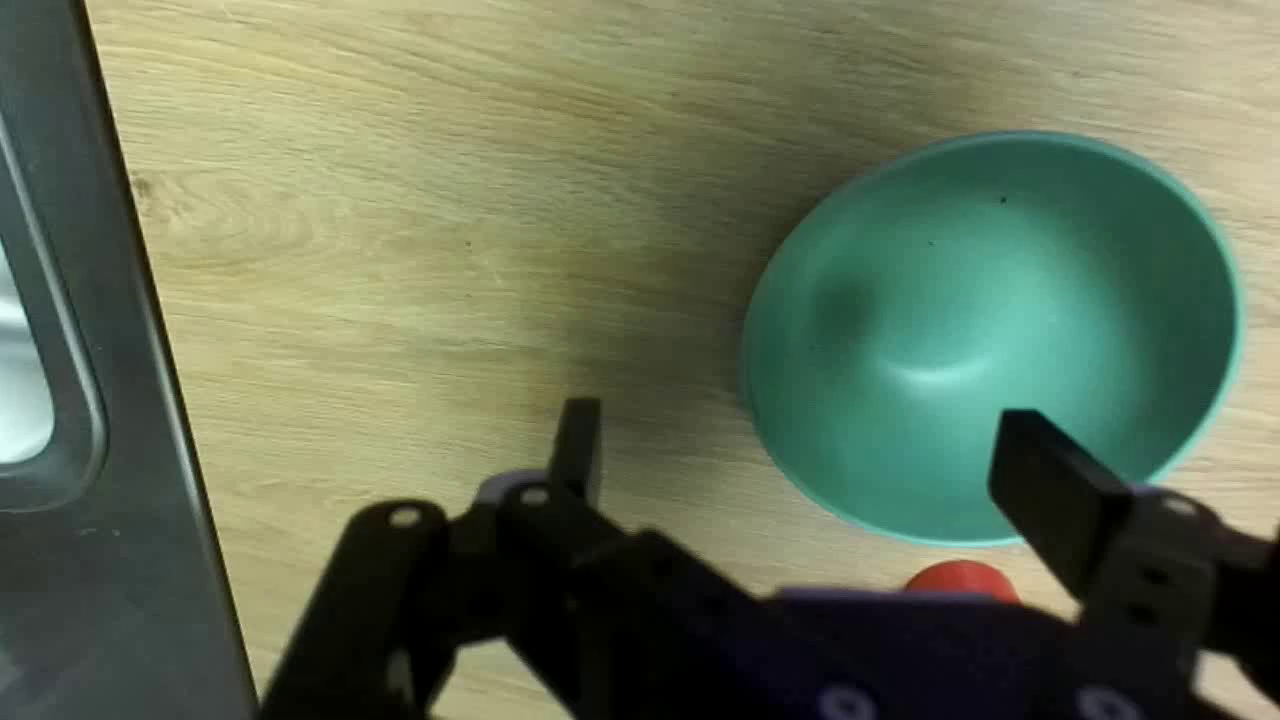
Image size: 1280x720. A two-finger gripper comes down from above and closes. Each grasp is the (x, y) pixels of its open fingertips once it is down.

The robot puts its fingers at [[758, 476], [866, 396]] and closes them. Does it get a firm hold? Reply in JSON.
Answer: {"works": true}

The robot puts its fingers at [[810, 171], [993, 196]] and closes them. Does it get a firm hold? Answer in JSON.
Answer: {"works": false, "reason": "slips"}

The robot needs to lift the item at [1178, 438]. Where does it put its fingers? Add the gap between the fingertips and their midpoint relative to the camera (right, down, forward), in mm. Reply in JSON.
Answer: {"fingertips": [[839, 119], [959, 244]], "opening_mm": 63, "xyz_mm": [89, -62, 256]}

